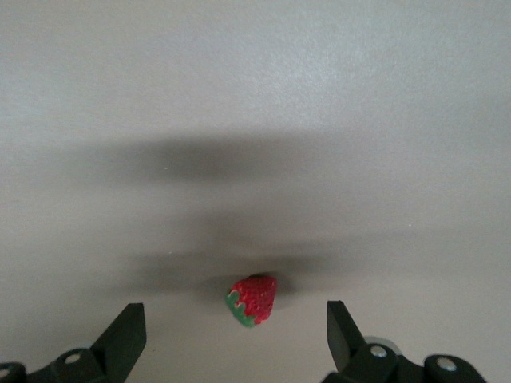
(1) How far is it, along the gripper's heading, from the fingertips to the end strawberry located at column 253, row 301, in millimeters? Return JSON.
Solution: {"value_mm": 37}
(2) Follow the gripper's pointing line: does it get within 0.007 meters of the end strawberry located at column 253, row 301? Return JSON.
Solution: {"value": false}
